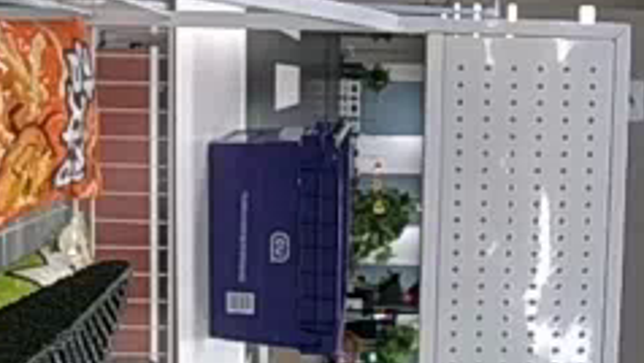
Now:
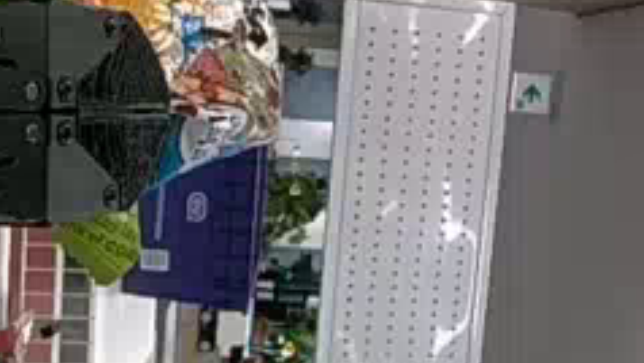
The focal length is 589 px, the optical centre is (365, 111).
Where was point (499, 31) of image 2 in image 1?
[612, 59]
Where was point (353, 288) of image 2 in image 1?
out of view
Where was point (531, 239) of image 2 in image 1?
[635, 258]
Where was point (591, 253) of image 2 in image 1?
out of view
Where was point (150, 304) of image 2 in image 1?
[239, 343]
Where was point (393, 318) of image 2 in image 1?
out of view
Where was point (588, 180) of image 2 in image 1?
out of view
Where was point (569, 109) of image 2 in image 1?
out of view
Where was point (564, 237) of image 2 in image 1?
out of view
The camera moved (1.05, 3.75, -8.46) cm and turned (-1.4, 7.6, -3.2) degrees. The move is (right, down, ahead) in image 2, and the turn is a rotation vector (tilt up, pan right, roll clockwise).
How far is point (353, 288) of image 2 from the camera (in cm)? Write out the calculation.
Same point in image 1: out of view, so can't triangulate
Depth by eye ≈ 66.6 cm
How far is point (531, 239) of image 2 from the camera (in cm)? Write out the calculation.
Same point in image 1: (635, 258)
Lens distortion: small
Without the rotation = (635, 258) rotated by (1.4, -7.6, 3.2) degrees = (537, 248)
Disparity in y = 248 − 239 = 9 px, too small to triangulate
Depth by eye ≈ 363.2 cm
